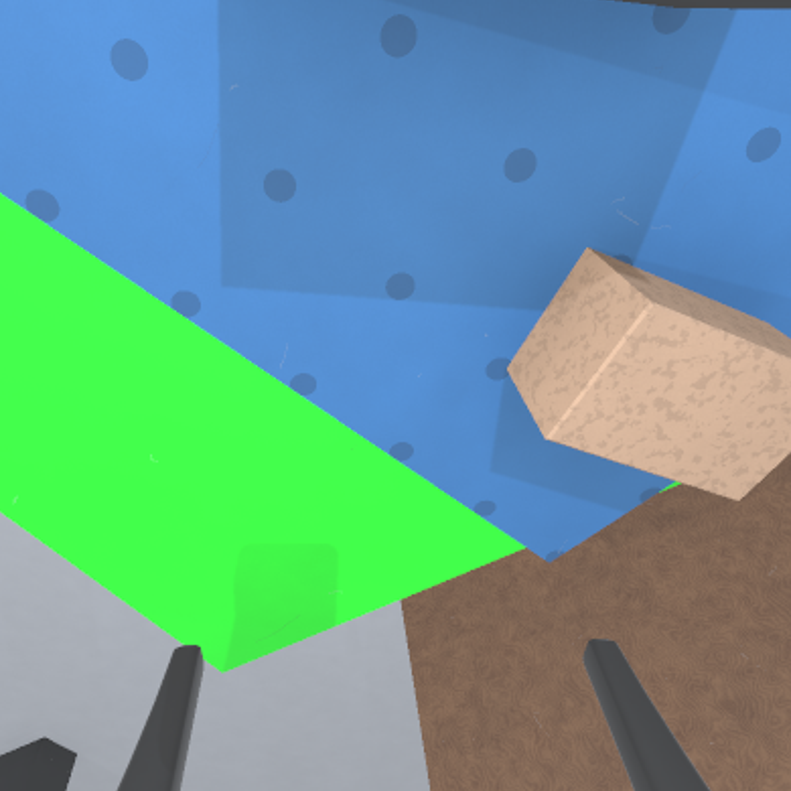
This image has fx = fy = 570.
Operator: I want to know the distance between the gripper fingertips and the box near 670,380. Give it in cm. Number only.
Robot: 10.5
